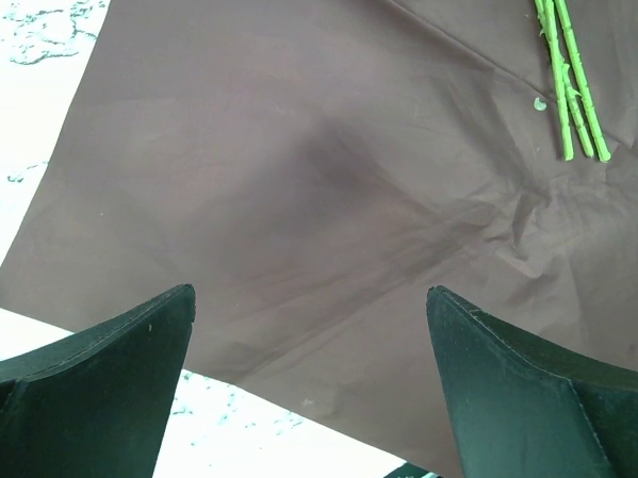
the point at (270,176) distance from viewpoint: 26.8 cm.
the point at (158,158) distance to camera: 26.1 cm.
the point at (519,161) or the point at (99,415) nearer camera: The point at (99,415).
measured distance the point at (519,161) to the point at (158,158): 23.6 cm.
